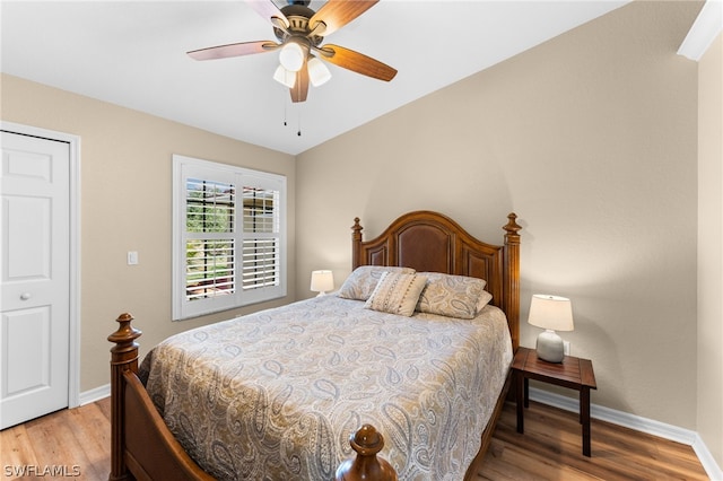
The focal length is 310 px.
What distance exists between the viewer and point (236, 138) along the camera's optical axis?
3.51m

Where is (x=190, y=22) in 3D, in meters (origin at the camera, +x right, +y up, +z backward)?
(-1.07, 1.36, -1.96)

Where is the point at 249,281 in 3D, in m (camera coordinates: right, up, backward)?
(-1.32, -0.48, -3.69)

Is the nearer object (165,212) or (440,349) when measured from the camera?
(440,349)

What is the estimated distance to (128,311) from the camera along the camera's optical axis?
2752 millimetres

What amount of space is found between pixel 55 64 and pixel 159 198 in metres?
1.14

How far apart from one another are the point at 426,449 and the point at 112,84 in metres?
3.15

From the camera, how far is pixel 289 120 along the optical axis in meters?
3.30

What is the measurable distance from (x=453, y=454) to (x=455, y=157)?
247 centimetres

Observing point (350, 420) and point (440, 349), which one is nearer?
point (350, 420)

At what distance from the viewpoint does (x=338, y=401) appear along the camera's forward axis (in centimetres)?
113

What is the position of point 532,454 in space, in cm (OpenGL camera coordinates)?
(107, -134, -197)

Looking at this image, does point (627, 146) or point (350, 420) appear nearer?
point (350, 420)

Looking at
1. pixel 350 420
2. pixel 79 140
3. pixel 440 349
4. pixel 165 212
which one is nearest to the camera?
pixel 350 420

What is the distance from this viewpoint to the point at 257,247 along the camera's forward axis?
3785 mm

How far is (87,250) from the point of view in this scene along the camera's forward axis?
2.51m

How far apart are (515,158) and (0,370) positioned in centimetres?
418

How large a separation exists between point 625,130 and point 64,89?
417 cm

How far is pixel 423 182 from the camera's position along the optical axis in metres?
3.22

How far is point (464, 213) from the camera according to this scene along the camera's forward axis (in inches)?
117

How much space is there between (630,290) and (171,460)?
2942 mm

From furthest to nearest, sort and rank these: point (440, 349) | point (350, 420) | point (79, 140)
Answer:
point (79, 140) → point (440, 349) → point (350, 420)

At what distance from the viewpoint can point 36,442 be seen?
81.7 inches
